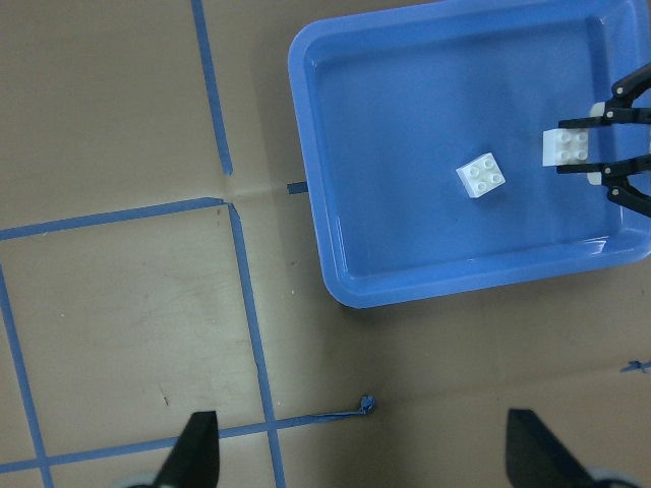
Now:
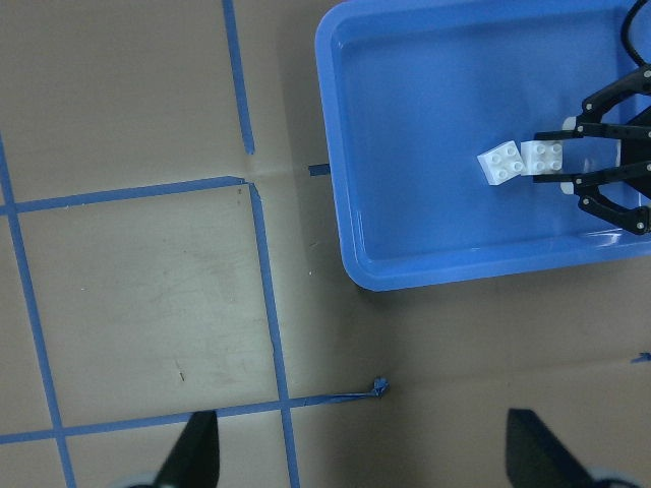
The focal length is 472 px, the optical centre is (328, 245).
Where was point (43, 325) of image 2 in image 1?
[24, 353]
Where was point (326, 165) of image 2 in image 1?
[303, 183]
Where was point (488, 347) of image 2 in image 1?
[476, 361]
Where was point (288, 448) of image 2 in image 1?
[276, 471]
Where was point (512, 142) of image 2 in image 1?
[489, 154]
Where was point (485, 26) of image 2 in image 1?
[459, 40]
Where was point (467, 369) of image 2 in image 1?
[455, 384]
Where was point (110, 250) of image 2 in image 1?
[89, 275]
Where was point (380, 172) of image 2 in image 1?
[360, 188]
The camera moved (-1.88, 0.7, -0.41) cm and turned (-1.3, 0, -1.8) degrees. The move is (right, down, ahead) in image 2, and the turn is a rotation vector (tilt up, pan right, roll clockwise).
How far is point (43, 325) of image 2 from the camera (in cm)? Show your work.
In image 1: (24, 353)
Lens distortion: small
With the camera's turn undone = (24, 353) rotated by (1.3, 0, 1.8) degrees = (22, 332)
Parallax in x = 22 - 43 = -21 px
Pixels from centre = 22 - 328 = -306 px
Depth = (focal length * move right - pixels from centre * move ahead) / parallax = (472 * (-1.88) - (-306) * (-0.41)) / (-21) = (-887.36 - 125.46) / (-21) = -1012.82 / (-21) = 48.2 cm
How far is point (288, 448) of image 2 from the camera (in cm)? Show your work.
In image 1: (276, 471)
Lens distortion: small
With the camera's turn undone = (276, 471) rotated by (1.3, 0, 1.8) degrees = (270, 456)
Parallax in x = 270 - 288 = -18 px
Pixels from centre = 270 - 328 = -58 px
Depth = (focal length * move right - pixels from centre * move ahead) / parallax = (472 * (-1.88) - (-58) * (-0.41)) / (-18) = (-887.36 - 23.78) / (-18) = -911.14 / (-18) = 50.6 cm
